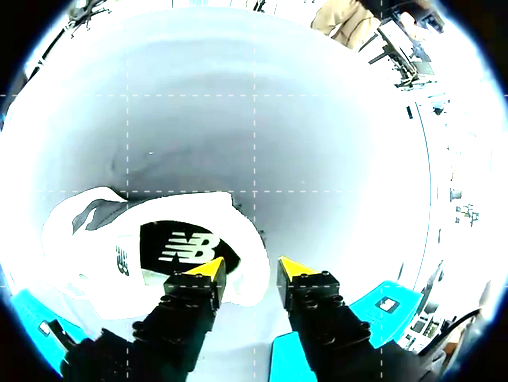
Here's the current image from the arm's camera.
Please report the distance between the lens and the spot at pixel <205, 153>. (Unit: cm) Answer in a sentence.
The spot at pixel <205, 153> has a depth from the camera of 18.2 cm.
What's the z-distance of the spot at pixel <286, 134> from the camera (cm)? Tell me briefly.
The depth of the spot at pixel <286, 134> is 21.1 cm.
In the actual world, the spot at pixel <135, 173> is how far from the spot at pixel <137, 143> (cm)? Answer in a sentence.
A string stretched from the spot at pixel <135, 173> to the spot at pixel <137, 143> would measure 3.6 cm.
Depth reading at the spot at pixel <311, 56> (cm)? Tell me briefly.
The depth of the spot at pixel <311, 56> is 22.8 cm.
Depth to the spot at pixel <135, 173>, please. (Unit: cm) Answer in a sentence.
The camera depth at the spot at pixel <135, 173> is 15.9 cm.
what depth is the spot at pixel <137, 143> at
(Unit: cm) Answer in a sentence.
The z-distance from the camera to the spot at pixel <137, 143> is 15.8 cm.
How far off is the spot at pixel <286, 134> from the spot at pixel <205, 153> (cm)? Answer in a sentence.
The 3D distance between the spot at pixel <205, 153> and the spot at pixel <286, 134> comes to 10.8 cm.
